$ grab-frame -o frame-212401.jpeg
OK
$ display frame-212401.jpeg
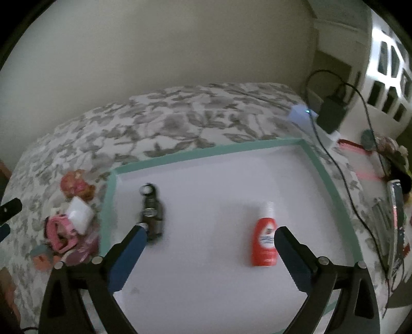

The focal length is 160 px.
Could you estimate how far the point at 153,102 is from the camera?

35.6 centimeters.

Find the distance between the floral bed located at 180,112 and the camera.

31.2 centimeters.

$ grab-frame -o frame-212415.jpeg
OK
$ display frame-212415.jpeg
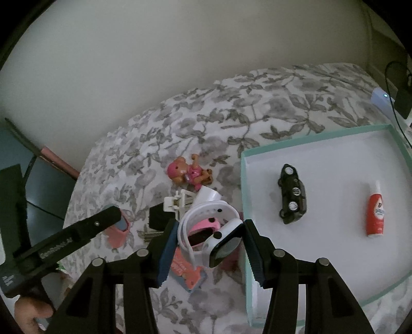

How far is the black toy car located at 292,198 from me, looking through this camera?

15.8 centimeters.

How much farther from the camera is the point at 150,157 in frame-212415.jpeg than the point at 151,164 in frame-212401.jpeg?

16.2 centimeters.

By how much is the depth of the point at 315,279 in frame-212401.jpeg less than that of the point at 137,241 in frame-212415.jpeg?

22.0 centimeters.

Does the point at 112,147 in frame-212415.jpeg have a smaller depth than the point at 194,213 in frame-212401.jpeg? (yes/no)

No.

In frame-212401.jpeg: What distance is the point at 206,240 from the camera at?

16.7 centimeters.

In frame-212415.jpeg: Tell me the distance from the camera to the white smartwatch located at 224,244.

10.3 centimeters.

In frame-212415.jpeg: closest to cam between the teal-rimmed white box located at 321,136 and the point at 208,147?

The teal-rimmed white box located at 321,136.

